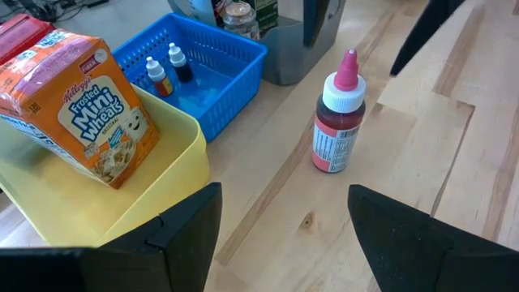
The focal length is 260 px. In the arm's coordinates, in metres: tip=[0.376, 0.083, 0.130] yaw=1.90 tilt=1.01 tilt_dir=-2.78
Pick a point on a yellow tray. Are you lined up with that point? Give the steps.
Yellow tray: at (166, 173)
Spot straight below the gripper: (283, 267)
Error right in the image ≈ -0.082 m
Error up in the image ≈ 0.049 m
Image right, in the arm's axes = (cos(yaw), sin(yaw)) = (cos(1.90), sin(1.90)) = (-0.323, 0.946)
Image up, in the arm's axes = (-sin(yaw), cos(yaw)) = (-0.946, -0.323)
Move = error right × image right + error up × image up = -0.082 × (-0.323, 0.946) + 0.049 × (-0.946, -0.323) = (-0.020, -0.093) m
Goal = tip + move = (0.376, 0.083) + (-0.020, -0.093) = (0.356, -0.010) m
Distance to move = √((-0.020)² + (-0.093)²) = 0.095 m
Lined up (within 0.02 m)? 0.095 ≥ 0.02, so no
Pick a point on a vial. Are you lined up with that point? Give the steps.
Vial: at (338, 122)
Spot straight below the gripper: (283, 267)
Error right in the image ≈ 0.042 m
Error up in the image ≈ 0.076 m
Image right, in the arm's axes = (cos(yaw), sin(yaw)) = (cos(1.90), sin(1.90)) = (-0.323, 0.946)
Image up, in the arm's axes = (-sin(yaw), cos(yaw)) = (-0.946, -0.323)
Move = error right × image right + error up × image up = 0.042 × (-0.323, 0.946) + 0.076 × (-0.946, -0.323) = (-0.085, 0.015) m
Goal = tip + move = (0.376, 0.083) + (-0.085, 0.015) = (0.291, 0.098) m
Distance to move = √((-0.085)² + 0.015²) = 0.086 m
Lined up (within 0.02 m)? 0.086 ≥ 0.02, so no
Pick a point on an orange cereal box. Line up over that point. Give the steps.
Orange cereal box: at (85, 106)
Spot straight below the gripper: (283, 267)
Error right in the image ≈ -0.144 m
Error up in the image ≈ 0.092 m
Image right, in the arm's axes = (cos(yaw), sin(yaw)) = (cos(1.90), sin(1.90)) = (-0.323, 0.946)
Image up, in the arm's axes = (-sin(yaw), cos(yaw)) = (-0.946, -0.323)
Move = error right × image right + error up × image up = -0.144 × (-0.323, 0.946) + 0.092 × (-0.946, -0.323) = (-0.041, -0.166) m
Goal = tip + move = (0.376, 0.083) + (-0.041, -0.166) = (0.335, -0.083) m
Distance to move = √((-0.041)² + (-0.166)²) = 0.171 m
Lined up before moving (within 0.02 m)? 0.171 ≥ 0.02, so no
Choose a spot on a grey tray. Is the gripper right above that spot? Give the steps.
Grey tray: at (292, 49)
Spot straight below the gripper: (283, 267)
Error right in the image ≈ 0.017 m
Error up in the image ≈ 0.190 m
Image right, in the arm's axes = (cos(yaw), sin(yaw)) = (cos(1.90), sin(1.90)) = (-0.323, 0.946)
Image up, in the arm's axes = (-sin(yaw), cos(yaw)) = (-0.946, -0.323)
Move = error right × image right + error up × image up = 0.017 × (-0.323, 0.946) + 0.190 × (-0.946, -0.323) = (-0.185, -0.045) m
Goal = tip + move = (0.376, 0.083) + (-0.185, -0.045) = (0.191, 0.038) m
Distance to move = √((-0.185)² + (-0.045)²) = 0.190 m
Lined up (within 0.02 m)? 0.190 ≥ 0.02, so no
